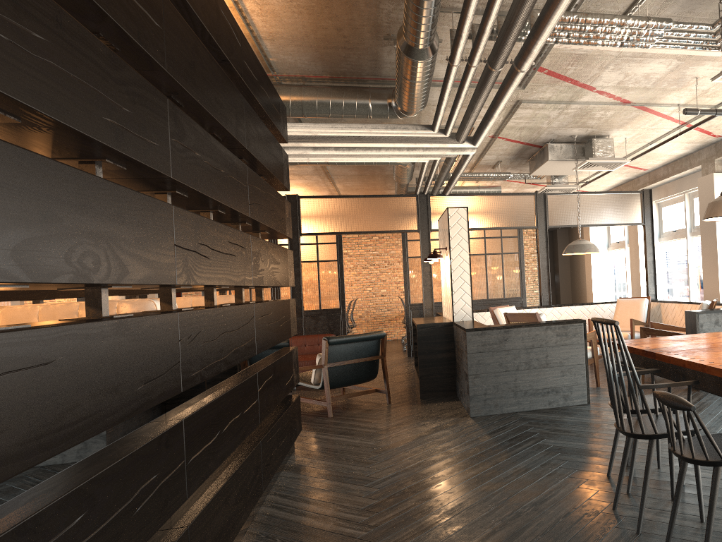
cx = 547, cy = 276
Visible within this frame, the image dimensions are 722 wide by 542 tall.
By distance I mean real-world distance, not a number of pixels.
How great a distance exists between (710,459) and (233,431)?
216 centimetres

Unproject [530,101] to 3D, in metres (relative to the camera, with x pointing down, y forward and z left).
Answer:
(-1.81, 6.07, 0.18)

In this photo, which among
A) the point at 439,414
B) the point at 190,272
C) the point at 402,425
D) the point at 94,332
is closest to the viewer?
the point at 94,332

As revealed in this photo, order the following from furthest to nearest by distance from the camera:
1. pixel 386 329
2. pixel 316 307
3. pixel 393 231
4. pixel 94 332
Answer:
pixel 386 329 > pixel 316 307 > pixel 393 231 > pixel 94 332

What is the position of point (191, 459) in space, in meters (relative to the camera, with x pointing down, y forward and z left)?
(0.68, 2.17, 1.32)

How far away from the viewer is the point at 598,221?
1027 cm

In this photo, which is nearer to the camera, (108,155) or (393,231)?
(108,155)

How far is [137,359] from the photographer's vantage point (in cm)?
176

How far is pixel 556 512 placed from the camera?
10.3 feet

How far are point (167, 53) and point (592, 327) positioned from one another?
22.5 ft

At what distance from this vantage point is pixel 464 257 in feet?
21.8

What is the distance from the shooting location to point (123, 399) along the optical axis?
5.43ft

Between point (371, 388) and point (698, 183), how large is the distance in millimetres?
5644

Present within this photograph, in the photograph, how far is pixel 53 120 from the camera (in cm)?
138

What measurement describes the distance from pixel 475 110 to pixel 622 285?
29.5 feet

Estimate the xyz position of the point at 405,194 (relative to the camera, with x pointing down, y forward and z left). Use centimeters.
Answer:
(-132, 939, 227)

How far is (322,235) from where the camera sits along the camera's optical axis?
30.0 feet

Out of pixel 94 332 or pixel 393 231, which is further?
pixel 393 231

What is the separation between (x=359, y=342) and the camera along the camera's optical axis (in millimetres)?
6160

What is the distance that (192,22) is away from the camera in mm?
2574

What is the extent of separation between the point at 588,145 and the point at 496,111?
3.01 m

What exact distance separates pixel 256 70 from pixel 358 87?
58.4 inches

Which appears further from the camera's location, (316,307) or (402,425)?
(316,307)
